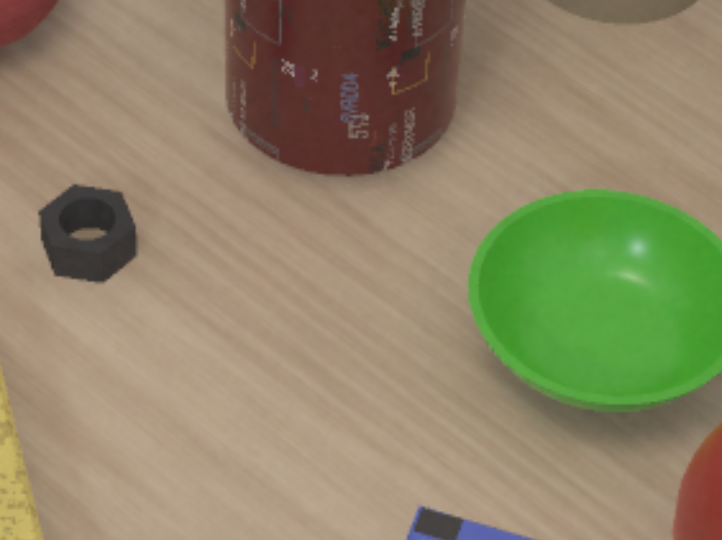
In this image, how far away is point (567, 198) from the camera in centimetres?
72.4

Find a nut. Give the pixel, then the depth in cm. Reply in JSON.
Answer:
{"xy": [83, 216], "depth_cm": 73.7}

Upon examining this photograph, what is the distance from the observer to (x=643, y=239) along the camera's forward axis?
72.7 centimetres

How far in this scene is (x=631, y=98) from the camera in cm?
78.8

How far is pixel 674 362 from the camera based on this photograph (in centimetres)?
70.8

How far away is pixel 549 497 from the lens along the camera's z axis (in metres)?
0.680

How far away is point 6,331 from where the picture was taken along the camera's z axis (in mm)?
713
